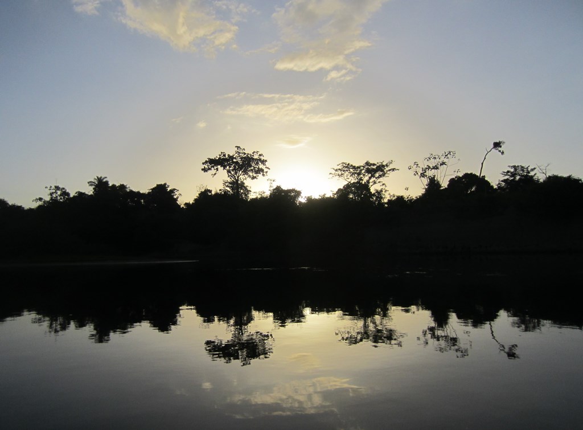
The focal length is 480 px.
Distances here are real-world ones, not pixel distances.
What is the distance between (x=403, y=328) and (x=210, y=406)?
24.6 ft

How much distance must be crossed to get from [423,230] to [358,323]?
191ft

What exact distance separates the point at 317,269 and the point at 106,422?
34966mm

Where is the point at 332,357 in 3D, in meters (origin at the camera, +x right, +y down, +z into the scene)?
(0.89, 3.07, 10.27)

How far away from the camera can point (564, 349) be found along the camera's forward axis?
419 inches

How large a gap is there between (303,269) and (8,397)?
3309cm

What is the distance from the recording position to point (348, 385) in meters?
8.20

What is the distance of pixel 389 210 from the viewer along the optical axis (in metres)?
78.2

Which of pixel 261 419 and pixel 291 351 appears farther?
pixel 291 351

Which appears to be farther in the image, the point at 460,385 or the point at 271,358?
the point at 271,358

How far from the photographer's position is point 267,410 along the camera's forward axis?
713 centimetres

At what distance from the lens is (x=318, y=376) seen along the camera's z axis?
347 inches

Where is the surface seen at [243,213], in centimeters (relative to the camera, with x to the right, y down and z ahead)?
(-781, -28, 7850)

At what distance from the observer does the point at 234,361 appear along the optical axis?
10109 mm

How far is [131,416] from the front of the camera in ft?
23.0

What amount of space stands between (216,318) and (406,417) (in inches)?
412

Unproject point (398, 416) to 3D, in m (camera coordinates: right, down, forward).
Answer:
(1.51, 2.85, 6.75)

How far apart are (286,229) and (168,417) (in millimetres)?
69205

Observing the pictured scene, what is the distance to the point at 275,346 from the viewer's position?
38.1 ft

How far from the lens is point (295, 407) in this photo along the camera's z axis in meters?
7.24

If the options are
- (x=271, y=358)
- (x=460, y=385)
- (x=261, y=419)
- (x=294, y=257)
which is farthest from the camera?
(x=294, y=257)

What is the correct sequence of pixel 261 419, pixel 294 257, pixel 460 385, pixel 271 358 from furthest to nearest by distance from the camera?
1. pixel 294 257
2. pixel 271 358
3. pixel 460 385
4. pixel 261 419
